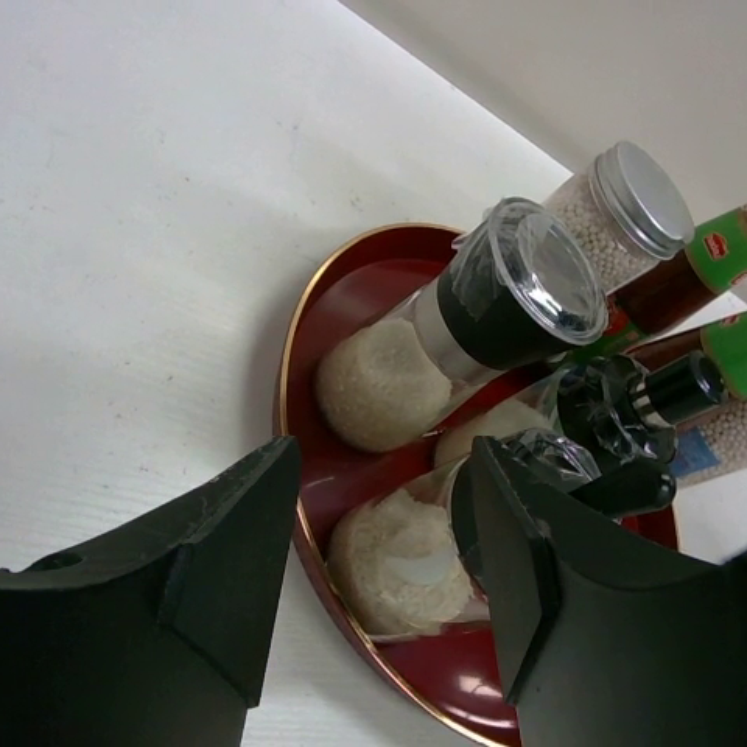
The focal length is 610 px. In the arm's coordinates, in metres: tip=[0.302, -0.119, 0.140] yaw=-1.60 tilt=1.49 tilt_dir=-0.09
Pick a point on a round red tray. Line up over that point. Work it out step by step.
Round red tray: at (447, 673)
Going straight down, the gripper lands at: (188, 570)
Gap right in the image ≈ 0.128 m
Gap up in the image ≈ -0.025 m
Image right, in the arm's axes = (cos(yaw), sin(yaw)) = (cos(-1.60), sin(-1.60)) = (-0.029, -1.000)
Image up, in the arm's axes = (-sin(yaw), cos(yaw)) = (1.000, -0.029)
Move = gap right * image right + gap up * image up = 0.128 * (-0.029, -1.000) + (-0.025) * (1.000, -0.029) = (-0.029, -0.127) m
Goal = tip + move = (0.302, -0.119) + (-0.029, -0.127) = (0.273, -0.246) m
Length of the move = sqrt((-0.029)^2 + (-0.127)^2) = 0.130 m
Lined up before moving (within 0.02 m)? 0.130 >= 0.02, so no
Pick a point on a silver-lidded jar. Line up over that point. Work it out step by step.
Silver-lidded jar: at (623, 209)
Going straight down, the gripper lands at: (188, 570)
Gap right in the image ≈ 0.107 m
Gap up in the image ≈ 0.140 m
Image right, in the arm's axes = (cos(yaw), sin(yaw)) = (cos(-1.60), sin(-1.60)) = (-0.029, -1.000)
Image up, in the arm's axes = (-sin(yaw), cos(yaw)) = (1.000, -0.029)
Move = gap right * image right + gap up * image up = 0.107 * (-0.029, -1.000) + 0.140 * (1.000, -0.029) = (0.137, -0.111) m
Goal = tip + move = (0.302, -0.119) + (0.137, -0.111) = (0.439, -0.230) m
Length of the move = sqrt(0.137^2 + (-0.111)^2) = 0.176 m
Lined up before moving (within 0.02 m)? 0.176 >= 0.02, so no
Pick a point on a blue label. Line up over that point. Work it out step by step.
Blue label: at (696, 455)
Going straight down, the gripper lands at: (188, 570)
Gap right in the image ≈ 0.245 m
Gap up in the image ≈ 0.088 m
Image right, in the arm's axes = (cos(yaw), sin(yaw)) = (cos(-1.60), sin(-1.60)) = (-0.029, -1.000)
Image up, in the arm's axes = (-sin(yaw), cos(yaw)) = (1.000, -0.029)
Move = gap right * image right + gap up * image up = 0.245 * (-0.029, -1.000) + 0.088 * (1.000, -0.029) = (0.081, -0.248) m
Goal = tip + move = (0.302, -0.119) + (0.081, -0.248) = (0.383, -0.367) m
Length of the move = sqrt(0.081^2 + (-0.248)^2) = 0.261 m
Lined up before moving (within 0.02 m)? 0.261 >= 0.02, so no
